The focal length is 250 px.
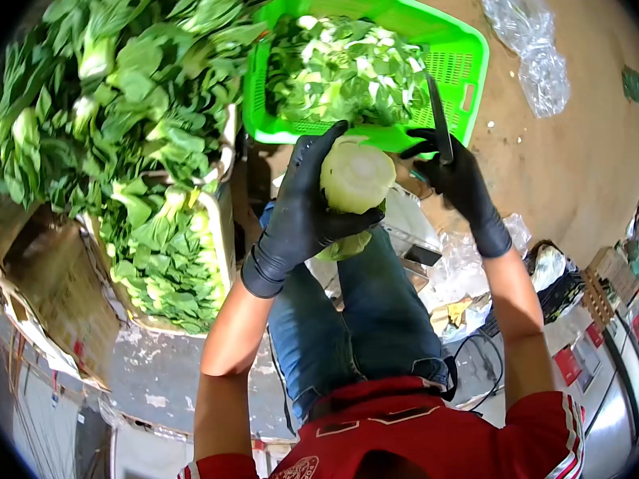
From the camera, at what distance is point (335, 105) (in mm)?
705

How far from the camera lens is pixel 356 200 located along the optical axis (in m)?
0.180

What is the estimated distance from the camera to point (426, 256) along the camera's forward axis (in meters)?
0.919

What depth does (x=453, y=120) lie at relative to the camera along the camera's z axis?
703 mm

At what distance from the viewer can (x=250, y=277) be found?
24.0cm

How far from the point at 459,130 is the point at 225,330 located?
82.3 centimetres

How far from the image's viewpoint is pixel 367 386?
334 millimetres

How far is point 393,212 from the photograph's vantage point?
0.866 meters

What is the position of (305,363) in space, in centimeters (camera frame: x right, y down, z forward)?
(-2.9, 23.9, 43.2)

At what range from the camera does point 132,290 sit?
0.707 meters

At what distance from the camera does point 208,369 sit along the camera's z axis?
10.42 inches

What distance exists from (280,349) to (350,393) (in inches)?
8.45

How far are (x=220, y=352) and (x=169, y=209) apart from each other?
13.96 inches

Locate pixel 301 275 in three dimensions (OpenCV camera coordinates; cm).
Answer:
(-4.8, 9.8, 65.6)

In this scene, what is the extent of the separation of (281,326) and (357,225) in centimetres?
39.5

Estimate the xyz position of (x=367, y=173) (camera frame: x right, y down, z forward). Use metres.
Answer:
(0.037, -0.050, 0.180)
